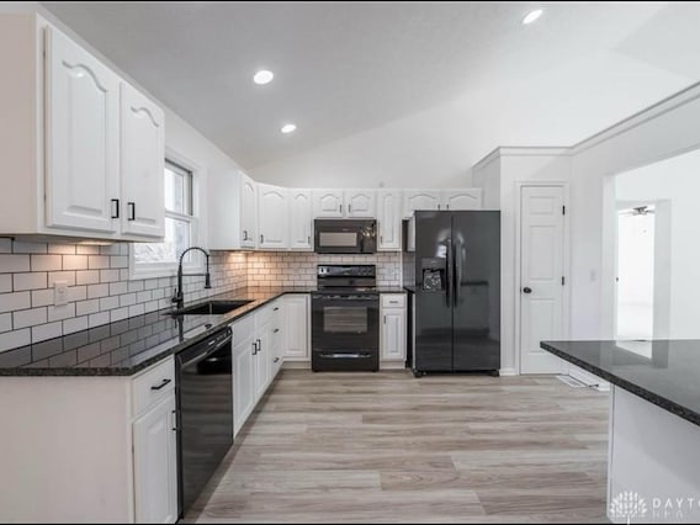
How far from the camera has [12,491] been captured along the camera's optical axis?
97 cm

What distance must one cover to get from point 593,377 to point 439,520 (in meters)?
2.59

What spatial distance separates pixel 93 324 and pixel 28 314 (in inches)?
13.6

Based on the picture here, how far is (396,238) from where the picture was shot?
156 inches

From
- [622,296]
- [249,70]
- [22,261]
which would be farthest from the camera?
[622,296]

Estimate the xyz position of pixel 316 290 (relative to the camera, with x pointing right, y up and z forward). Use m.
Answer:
(-0.37, -0.31, 3.95)

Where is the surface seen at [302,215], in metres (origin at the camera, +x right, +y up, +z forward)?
(-0.52, 0.53, 3.97)

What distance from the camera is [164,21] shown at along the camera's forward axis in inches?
49.4

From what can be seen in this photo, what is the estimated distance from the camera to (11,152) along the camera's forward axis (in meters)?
1.06

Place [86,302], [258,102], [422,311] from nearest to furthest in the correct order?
[86,302] < [258,102] < [422,311]

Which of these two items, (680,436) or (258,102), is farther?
(258,102)

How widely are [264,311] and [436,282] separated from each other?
1.64m

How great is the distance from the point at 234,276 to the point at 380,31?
10.1ft

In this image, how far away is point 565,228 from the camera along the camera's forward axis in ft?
11.4

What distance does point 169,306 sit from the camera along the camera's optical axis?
2443 mm

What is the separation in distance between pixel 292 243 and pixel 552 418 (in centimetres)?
285

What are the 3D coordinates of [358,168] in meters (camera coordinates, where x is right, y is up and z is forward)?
(0.10, 1.14, 4.32)

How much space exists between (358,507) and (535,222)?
9.79 feet

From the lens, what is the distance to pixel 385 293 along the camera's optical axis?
3.69 m

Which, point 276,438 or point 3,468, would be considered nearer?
point 3,468

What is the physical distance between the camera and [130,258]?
2.04 metres

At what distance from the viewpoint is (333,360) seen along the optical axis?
11.9ft

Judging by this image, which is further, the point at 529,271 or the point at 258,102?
the point at 529,271
